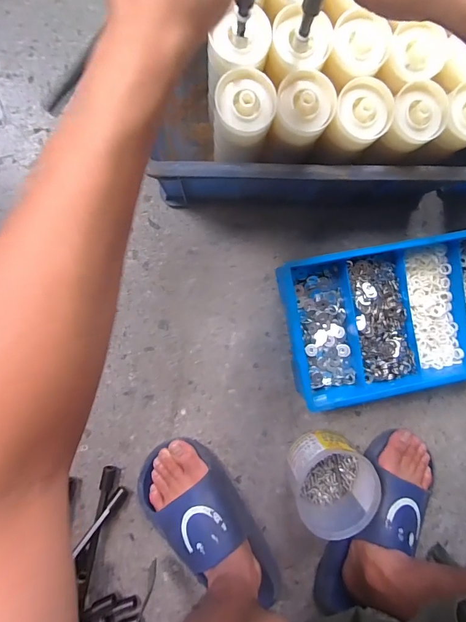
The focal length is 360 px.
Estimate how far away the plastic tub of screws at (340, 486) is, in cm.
51.4
